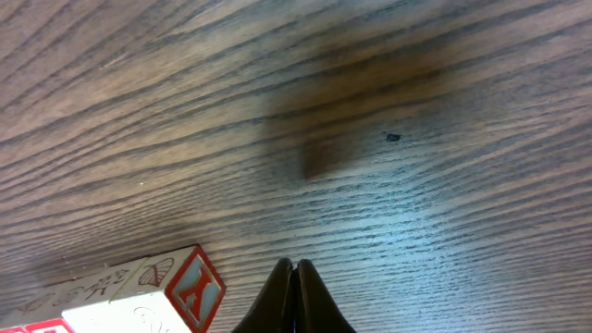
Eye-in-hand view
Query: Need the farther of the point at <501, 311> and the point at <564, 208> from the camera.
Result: the point at <501, 311>
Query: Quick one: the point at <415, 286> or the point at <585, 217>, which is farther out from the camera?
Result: the point at <415, 286>
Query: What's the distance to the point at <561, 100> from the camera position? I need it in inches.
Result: 4 inches
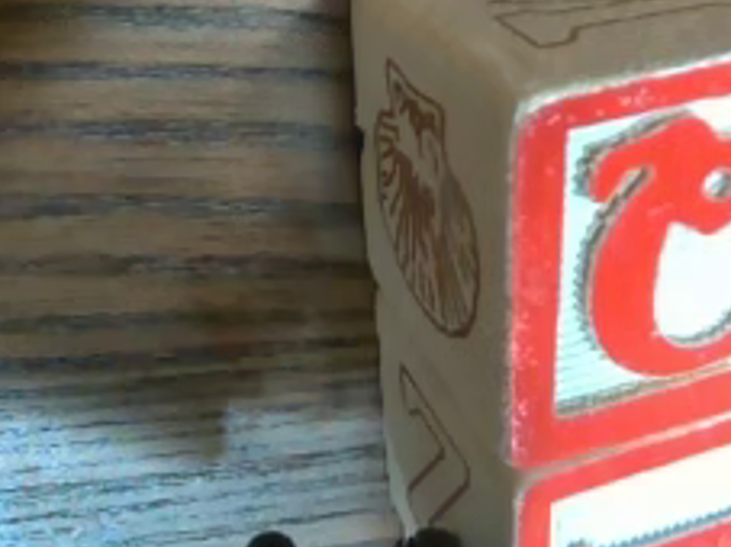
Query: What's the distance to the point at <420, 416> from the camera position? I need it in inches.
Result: 4 inches
